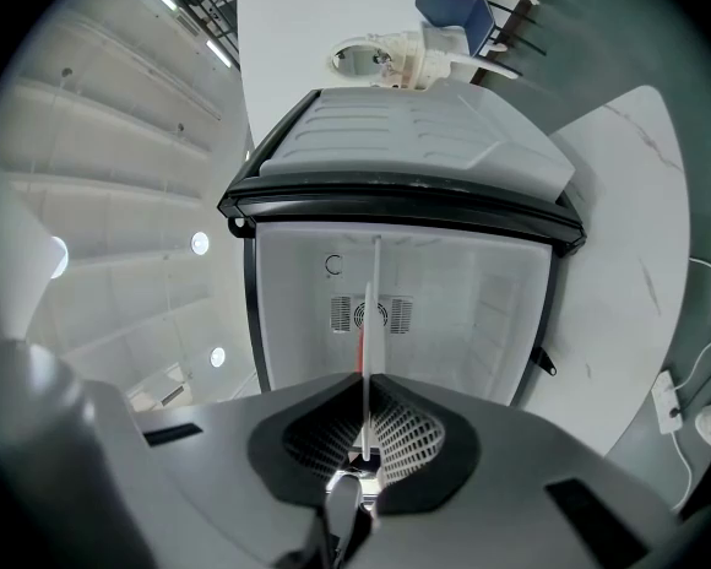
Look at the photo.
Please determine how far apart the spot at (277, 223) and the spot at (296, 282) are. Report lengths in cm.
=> 13.9
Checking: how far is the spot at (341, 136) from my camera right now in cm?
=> 21.2
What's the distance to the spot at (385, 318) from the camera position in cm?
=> 44.3
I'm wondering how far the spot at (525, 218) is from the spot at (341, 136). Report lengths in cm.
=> 25.4
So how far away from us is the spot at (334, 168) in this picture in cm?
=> 16.5
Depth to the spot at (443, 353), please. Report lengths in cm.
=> 44.3
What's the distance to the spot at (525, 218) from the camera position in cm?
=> 15.5
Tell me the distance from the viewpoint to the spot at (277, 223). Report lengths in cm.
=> 21.9
